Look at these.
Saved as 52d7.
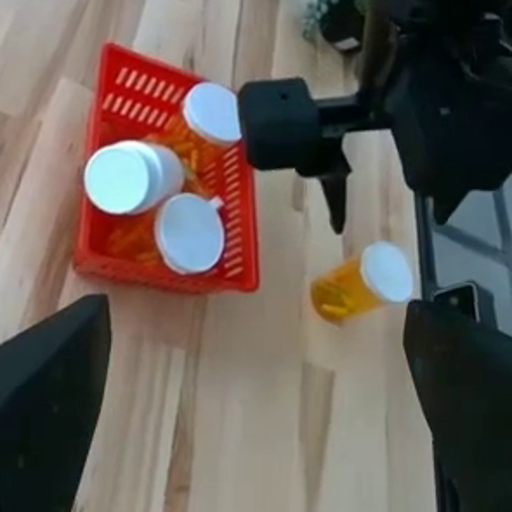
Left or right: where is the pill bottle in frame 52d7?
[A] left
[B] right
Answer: B
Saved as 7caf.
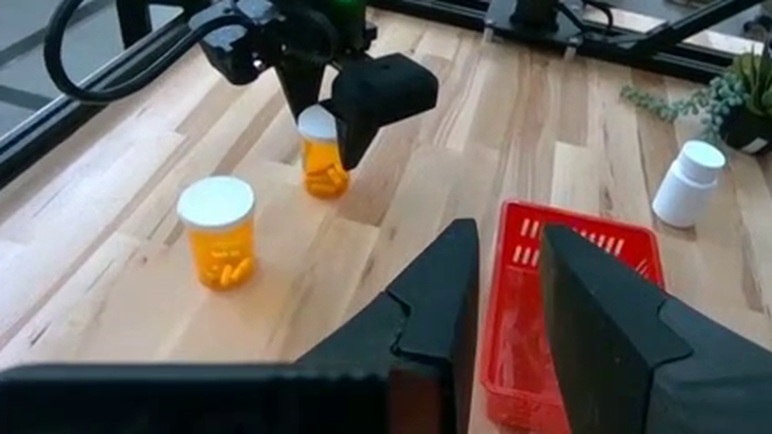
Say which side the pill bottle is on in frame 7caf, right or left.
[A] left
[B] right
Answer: A
